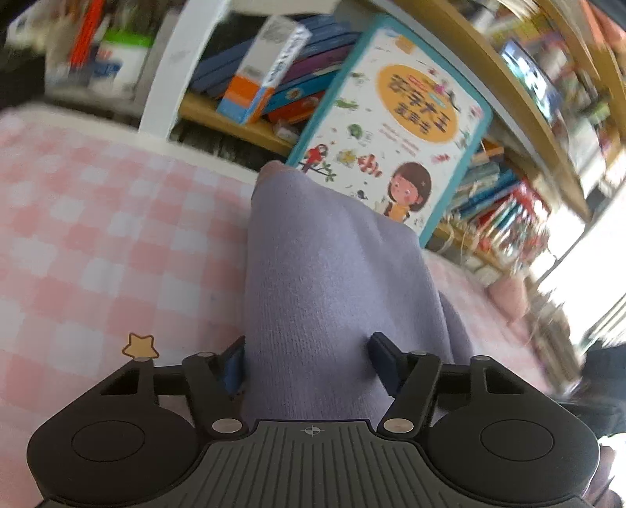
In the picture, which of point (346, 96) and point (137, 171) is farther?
point (346, 96)

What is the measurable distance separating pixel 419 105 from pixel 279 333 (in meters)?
0.37

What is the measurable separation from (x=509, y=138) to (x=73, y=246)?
837 mm

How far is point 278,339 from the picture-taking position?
0.12 meters

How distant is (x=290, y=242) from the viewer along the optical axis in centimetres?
15.6

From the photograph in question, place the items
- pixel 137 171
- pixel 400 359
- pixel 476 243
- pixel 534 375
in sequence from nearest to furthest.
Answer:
pixel 400 359 < pixel 137 171 < pixel 534 375 < pixel 476 243

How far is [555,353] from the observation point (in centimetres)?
45.5

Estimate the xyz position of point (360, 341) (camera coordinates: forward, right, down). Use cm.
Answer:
(14.2, 2.3, 3.6)

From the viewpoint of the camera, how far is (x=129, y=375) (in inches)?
3.05

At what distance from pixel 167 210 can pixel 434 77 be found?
1.263 ft

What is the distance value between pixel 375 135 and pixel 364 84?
0.07 m

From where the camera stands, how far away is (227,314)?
182 millimetres

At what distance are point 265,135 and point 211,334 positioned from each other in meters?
0.27

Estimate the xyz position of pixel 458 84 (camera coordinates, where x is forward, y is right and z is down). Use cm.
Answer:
(33.6, 21.8, -27.9)

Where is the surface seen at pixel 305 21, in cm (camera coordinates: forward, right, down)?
(28.8, -1.1, -33.6)

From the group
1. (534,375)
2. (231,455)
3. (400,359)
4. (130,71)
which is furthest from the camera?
(534,375)

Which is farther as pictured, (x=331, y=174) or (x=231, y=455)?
(x=331, y=174)

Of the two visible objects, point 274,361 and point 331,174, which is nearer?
point 274,361

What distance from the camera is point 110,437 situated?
47 mm

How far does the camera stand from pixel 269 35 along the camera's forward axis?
252 millimetres

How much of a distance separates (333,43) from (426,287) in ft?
1.15

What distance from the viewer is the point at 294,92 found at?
355mm

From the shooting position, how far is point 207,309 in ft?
0.58
